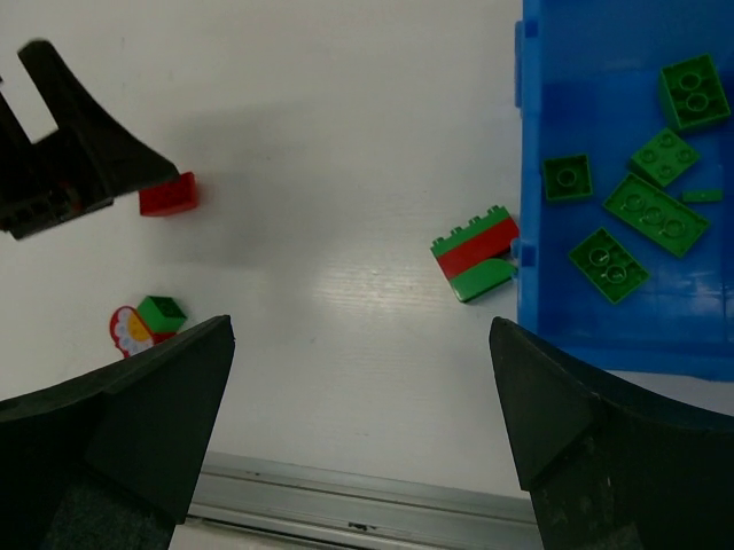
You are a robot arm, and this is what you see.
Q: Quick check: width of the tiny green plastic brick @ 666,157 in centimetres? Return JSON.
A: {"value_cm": 3.4}
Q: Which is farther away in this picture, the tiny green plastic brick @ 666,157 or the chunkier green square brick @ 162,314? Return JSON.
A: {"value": "chunkier green square brick"}
